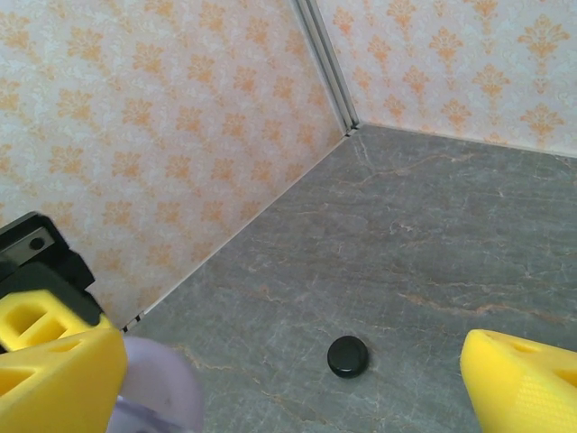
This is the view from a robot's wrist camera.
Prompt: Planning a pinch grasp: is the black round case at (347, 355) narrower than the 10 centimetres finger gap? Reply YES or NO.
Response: YES

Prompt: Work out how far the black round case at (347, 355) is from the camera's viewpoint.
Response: Approximately 0.410 metres

